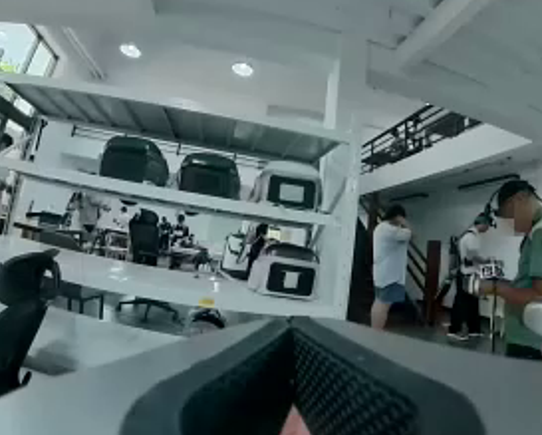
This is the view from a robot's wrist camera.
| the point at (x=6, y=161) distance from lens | 1.12 meters |
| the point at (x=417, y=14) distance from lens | 1.59 meters |
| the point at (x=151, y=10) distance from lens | 1.68 meters |
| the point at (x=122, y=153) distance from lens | 1.40 meters |
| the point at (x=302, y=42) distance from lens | 1.92 meters |
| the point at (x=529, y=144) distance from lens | 2.75 meters |
